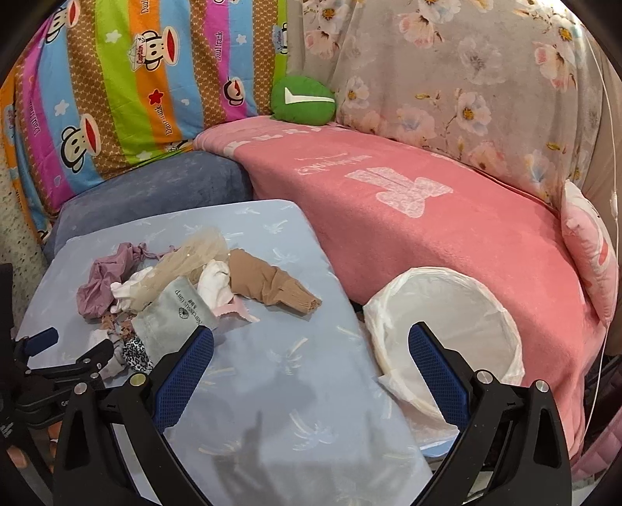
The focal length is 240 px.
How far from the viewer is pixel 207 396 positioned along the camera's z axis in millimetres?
206

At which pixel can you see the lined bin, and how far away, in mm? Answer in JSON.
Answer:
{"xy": [443, 334], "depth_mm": 406}

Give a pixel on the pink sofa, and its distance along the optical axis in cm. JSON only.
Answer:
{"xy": [427, 217], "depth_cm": 43.8}

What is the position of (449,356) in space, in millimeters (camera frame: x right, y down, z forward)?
(55, 38, 80)

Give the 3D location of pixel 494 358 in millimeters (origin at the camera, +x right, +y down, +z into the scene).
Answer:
(294, 156, 283)

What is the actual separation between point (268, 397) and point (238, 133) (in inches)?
38.86

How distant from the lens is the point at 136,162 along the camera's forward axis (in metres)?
0.752

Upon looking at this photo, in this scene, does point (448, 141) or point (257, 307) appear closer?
point (257, 307)

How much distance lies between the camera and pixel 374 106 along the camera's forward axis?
3.119 ft

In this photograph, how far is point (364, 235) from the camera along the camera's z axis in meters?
0.478

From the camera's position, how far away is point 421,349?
9.7 cm

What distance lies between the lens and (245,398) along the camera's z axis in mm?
212

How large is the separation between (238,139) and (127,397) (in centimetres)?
93.2

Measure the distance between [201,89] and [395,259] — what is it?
1.028 meters

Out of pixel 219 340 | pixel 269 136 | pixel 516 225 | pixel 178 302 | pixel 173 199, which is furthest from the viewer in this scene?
pixel 269 136

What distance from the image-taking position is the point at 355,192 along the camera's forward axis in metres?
0.485

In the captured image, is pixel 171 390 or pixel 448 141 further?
pixel 448 141

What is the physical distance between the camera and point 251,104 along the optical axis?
39.70 inches

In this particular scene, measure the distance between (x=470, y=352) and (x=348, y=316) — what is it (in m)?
0.263
